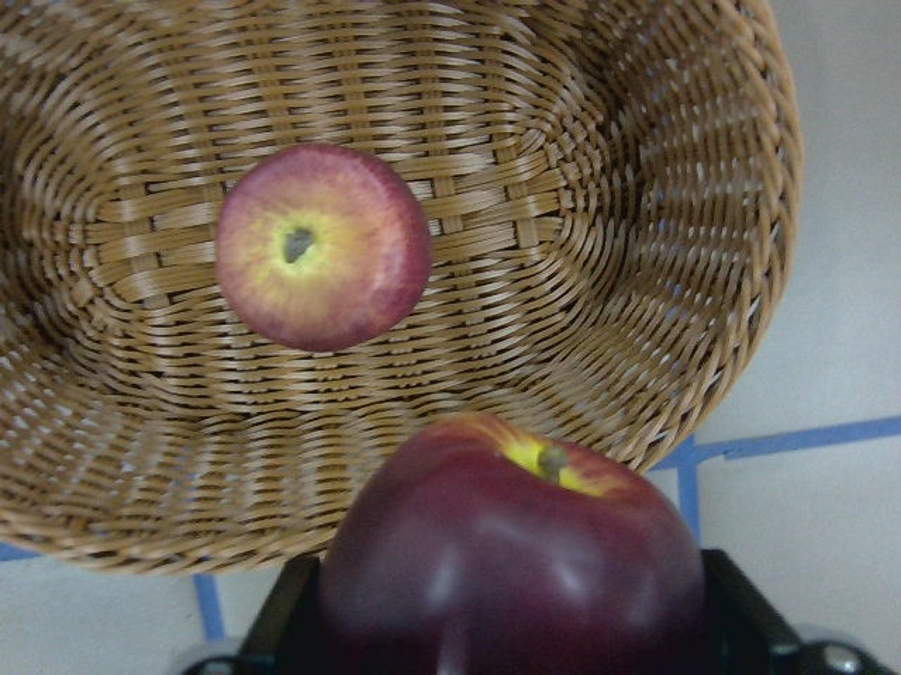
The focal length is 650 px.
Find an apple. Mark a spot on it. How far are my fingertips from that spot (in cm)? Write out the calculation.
Where the fingertips would meet: at (501, 573), depth ~ 16.0 cm
Apple: at (324, 242), depth ~ 21.8 cm
Forward = object depth - fingertip depth = 21.8 - 16.0 = 5.8 cm
Right of the fingertips ~ -5.5 cm
Down from the fingertips ~ -8.9 cm
Total distance = sqrt(forward**2 + right**2 + down**2) = sqrt(5.8**2 + (-5.5)**2 + (-8.9)**2) = 12.0 cm
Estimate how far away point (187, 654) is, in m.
0.32
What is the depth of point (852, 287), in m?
0.32
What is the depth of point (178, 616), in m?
0.32
